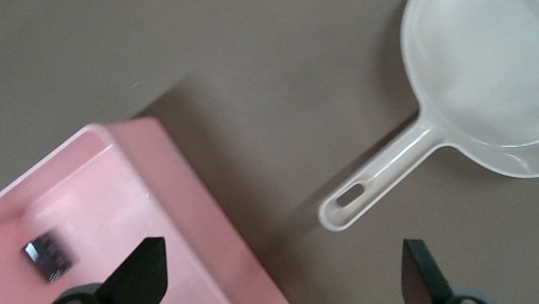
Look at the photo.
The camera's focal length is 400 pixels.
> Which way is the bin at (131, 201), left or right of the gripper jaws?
left
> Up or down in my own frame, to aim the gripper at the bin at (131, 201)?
down
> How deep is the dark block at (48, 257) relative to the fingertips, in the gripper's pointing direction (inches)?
11.3
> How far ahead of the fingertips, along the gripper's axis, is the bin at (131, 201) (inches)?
11.2
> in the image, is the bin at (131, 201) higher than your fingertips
yes
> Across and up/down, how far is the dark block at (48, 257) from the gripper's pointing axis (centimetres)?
left: 29.6 / down: 13.5
